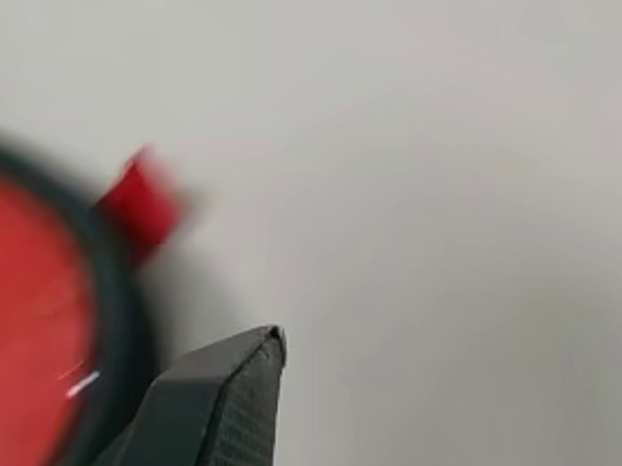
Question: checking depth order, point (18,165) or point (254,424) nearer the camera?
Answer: point (254,424)

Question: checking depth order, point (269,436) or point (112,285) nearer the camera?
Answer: point (269,436)

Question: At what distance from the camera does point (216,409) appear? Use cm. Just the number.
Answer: 7.6

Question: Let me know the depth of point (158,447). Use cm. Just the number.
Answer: 7.2

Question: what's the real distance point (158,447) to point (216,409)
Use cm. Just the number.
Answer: 0.6

